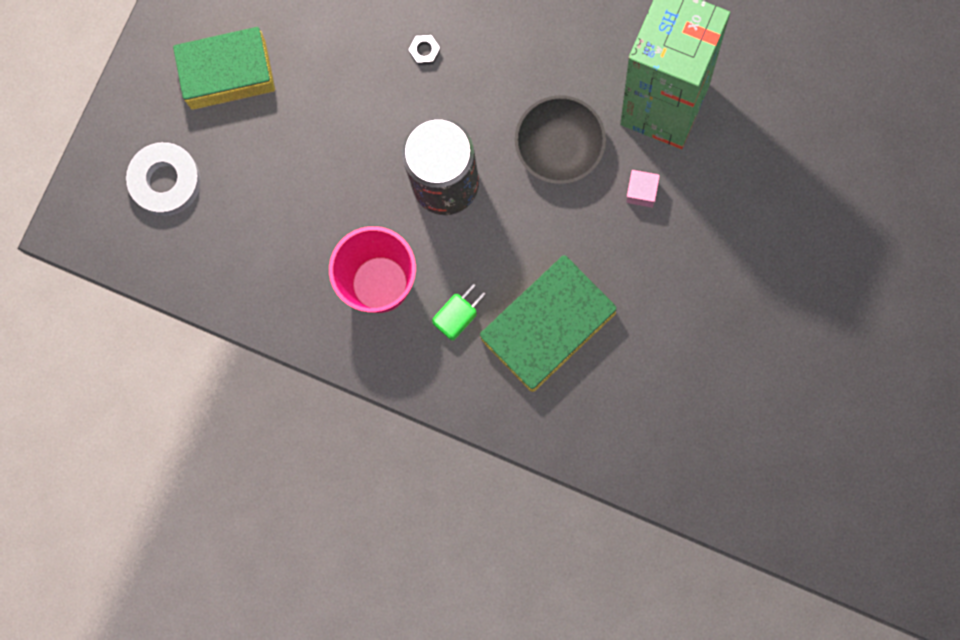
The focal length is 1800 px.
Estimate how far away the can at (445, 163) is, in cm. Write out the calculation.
Actual size ≈ 6.4 cm
Edges: (408, 176), (474, 155)
Size in the image = sqrt((474 - 408)^2 + (176 - 155)^2) = 69 px
Distance = focal length * actual size / size in the image = 1800 * 6.4 / 69 = 167.0 cm
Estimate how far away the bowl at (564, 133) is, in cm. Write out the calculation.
Actual size ≈ 8.6 cm
Edges: (528, 170), (591, 107)
Size in the image = sqrt((591 - 528)^2 + (170 - 107)^2) = 89 px
Distance = focal length * actual size / size in the image = 1800 * 8.6 / 89 = 173.9 cm
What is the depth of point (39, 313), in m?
2.567
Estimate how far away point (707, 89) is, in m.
1.756
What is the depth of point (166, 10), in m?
1.804
